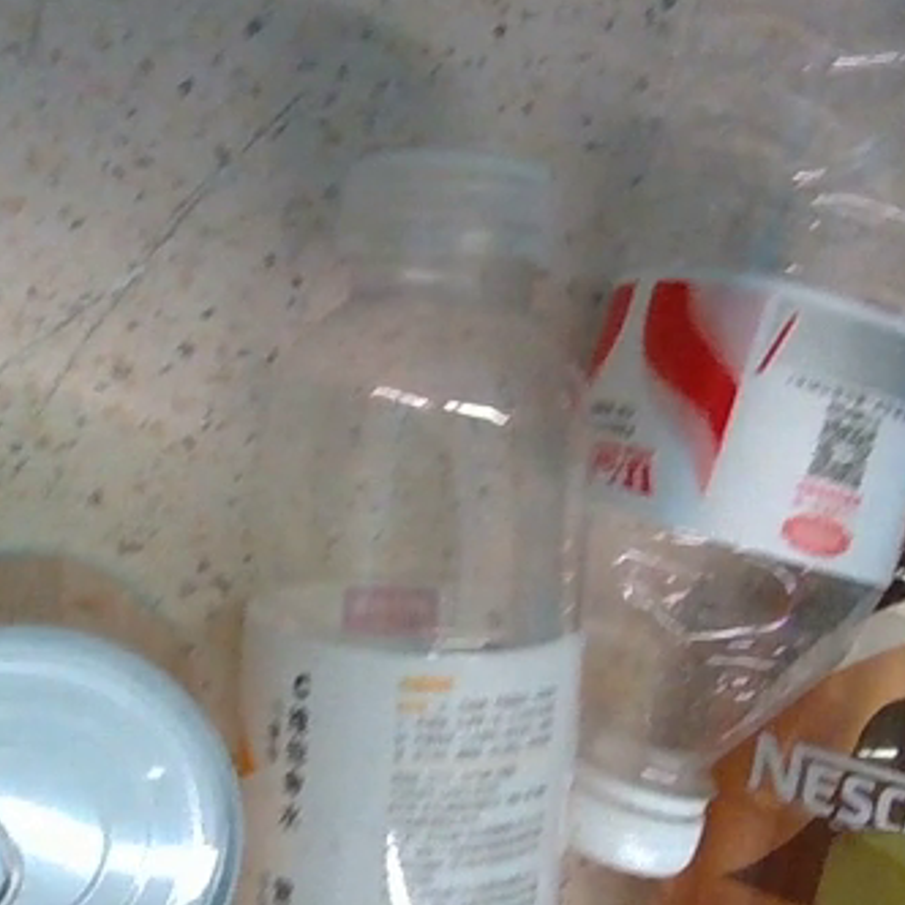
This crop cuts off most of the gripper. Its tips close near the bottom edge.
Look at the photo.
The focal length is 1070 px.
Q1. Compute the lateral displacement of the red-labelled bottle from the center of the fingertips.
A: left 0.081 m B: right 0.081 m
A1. B: right 0.081 m

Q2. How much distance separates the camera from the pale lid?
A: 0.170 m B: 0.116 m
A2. A: 0.170 m

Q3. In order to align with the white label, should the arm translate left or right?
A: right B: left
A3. A: right

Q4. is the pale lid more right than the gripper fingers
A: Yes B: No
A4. B: No

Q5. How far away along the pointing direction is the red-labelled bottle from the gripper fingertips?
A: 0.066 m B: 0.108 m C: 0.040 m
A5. B: 0.108 m

